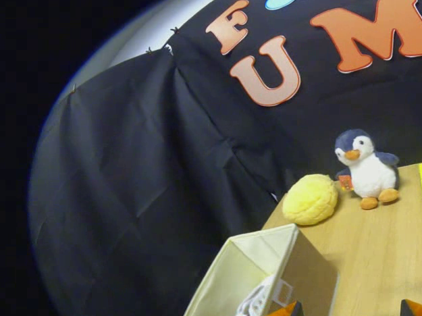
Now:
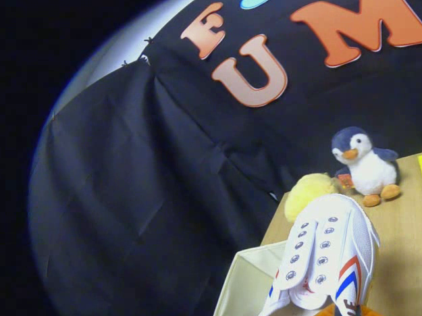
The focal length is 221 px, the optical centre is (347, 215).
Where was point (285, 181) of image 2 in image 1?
[288, 183]
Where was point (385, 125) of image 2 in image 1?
[389, 132]
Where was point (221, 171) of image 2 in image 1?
[227, 166]
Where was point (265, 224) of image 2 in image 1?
[262, 221]
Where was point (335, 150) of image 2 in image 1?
[338, 150]
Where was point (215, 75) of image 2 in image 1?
[232, 72]
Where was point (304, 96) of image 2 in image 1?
[315, 99]
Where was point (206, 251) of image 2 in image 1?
[200, 243]
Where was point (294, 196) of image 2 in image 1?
[293, 193]
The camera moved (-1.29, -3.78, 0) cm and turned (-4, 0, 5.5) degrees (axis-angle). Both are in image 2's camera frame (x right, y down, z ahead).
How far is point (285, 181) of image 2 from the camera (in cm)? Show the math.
In image 1: (288, 183)
Lens distortion: too large to triangulate
Depth by eye ≈ 103.0 cm
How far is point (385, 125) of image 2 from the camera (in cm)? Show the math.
In image 1: (389, 132)
Lens distortion: too large to triangulate
Depth by eye ≈ 68.0 cm
